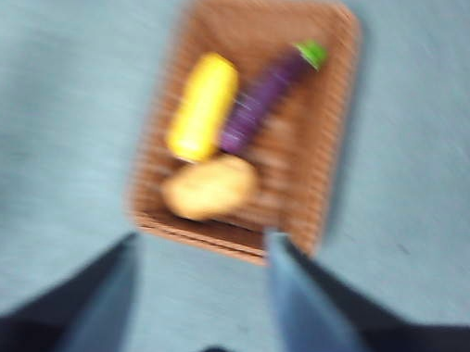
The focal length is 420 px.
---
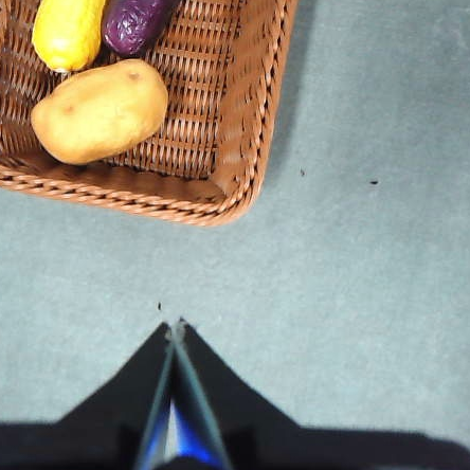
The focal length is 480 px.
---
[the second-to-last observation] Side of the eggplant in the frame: right.
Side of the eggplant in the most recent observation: left.
